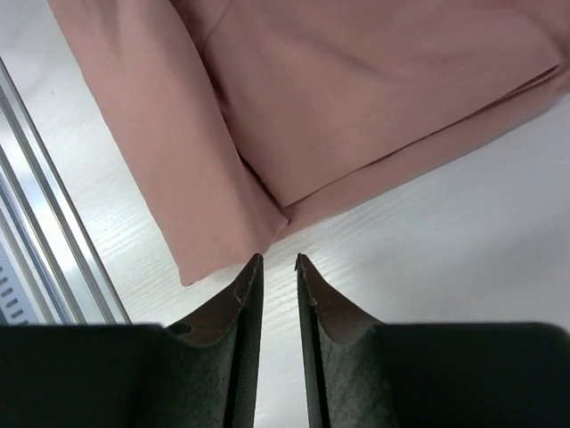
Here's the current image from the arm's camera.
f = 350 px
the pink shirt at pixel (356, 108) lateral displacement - right: 4.8 centimetres
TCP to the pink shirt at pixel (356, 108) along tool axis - 10.7 centimetres
